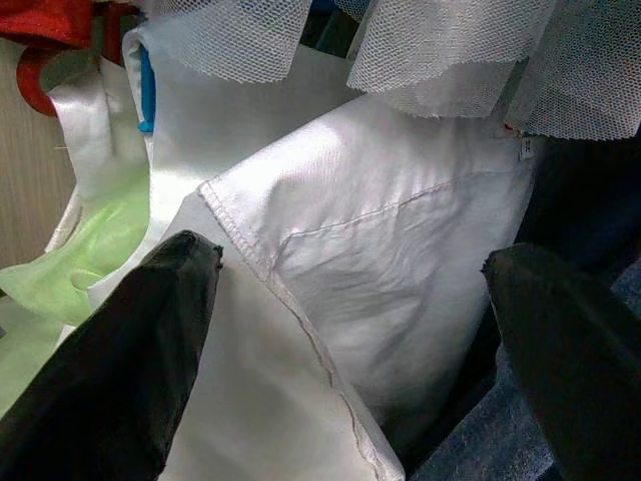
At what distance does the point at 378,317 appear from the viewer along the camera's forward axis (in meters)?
0.19

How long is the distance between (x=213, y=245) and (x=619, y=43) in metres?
0.12

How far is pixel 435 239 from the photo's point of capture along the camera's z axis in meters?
0.19

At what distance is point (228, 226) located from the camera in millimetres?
112

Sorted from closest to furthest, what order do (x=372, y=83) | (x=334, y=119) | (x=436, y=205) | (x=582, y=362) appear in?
(x=582, y=362) → (x=372, y=83) → (x=334, y=119) → (x=436, y=205)

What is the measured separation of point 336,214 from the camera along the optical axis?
0.14 meters

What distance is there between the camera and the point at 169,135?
0.18m

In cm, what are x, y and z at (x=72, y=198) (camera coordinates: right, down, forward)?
(-13.9, -2.2, 23.1)

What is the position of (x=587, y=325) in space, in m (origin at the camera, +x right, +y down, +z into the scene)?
(0.043, 0.014, 0.065)

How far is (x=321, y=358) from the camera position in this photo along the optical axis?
0.14m

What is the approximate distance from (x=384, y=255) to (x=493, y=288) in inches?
2.43

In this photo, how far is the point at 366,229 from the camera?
0.15 m

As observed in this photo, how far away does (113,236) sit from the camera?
214mm

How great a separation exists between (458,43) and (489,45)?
0.01 m

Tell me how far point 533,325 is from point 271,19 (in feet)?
0.28

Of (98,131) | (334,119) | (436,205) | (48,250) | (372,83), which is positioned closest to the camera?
(372,83)

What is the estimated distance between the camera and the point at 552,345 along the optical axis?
7.5cm

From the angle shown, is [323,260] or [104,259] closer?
[323,260]

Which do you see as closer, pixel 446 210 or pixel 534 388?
pixel 534 388

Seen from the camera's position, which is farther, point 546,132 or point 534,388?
point 546,132

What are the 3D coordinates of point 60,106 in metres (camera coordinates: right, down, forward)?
(-0.121, -0.062, 0.192)

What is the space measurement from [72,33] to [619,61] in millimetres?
195
